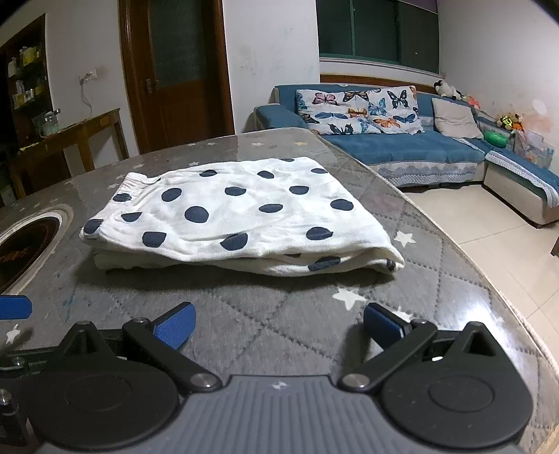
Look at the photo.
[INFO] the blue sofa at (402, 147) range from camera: 1.5 meters
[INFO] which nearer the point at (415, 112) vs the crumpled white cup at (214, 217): Not found
